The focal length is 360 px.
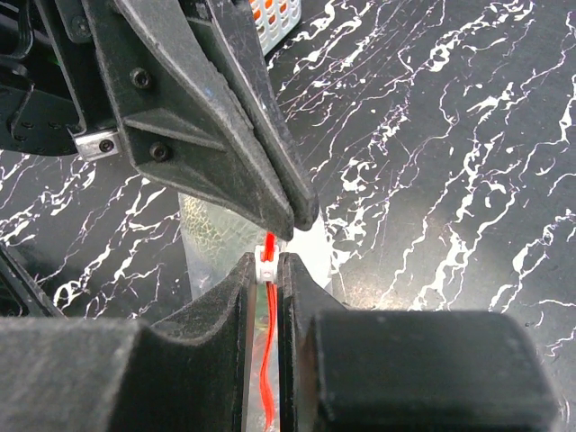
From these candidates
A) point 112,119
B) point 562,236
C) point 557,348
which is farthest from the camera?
point 562,236

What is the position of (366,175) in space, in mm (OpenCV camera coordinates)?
(88, -50, 399)

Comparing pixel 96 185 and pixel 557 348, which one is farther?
pixel 96 185

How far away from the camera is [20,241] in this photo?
17.87 inches

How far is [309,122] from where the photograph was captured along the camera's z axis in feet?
1.438

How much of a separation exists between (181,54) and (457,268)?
326mm

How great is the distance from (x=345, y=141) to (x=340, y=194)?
0.227 ft

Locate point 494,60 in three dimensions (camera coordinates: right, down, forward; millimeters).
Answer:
(249, -191, 423)

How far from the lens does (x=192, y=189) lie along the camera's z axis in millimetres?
138

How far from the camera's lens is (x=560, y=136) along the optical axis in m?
0.375

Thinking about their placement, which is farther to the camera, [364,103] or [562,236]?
[364,103]

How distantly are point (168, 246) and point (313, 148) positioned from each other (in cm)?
20.6

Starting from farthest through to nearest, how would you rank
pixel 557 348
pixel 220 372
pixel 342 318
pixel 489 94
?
pixel 489 94 > pixel 557 348 > pixel 220 372 > pixel 342 318

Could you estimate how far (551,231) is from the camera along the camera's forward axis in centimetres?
34.2

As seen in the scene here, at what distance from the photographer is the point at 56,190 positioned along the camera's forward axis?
47.4 centimetres

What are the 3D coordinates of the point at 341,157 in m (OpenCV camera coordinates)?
(0.062, -0.071, 0.413)

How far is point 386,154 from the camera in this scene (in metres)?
0.404

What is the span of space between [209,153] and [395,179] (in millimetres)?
302

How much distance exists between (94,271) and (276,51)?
0.371 metres

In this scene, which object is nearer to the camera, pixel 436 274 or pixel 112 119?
pixel 112 119

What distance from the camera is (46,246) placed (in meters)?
0.444

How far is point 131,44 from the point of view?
4.88 inches

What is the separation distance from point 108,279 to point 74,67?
0.332 meters
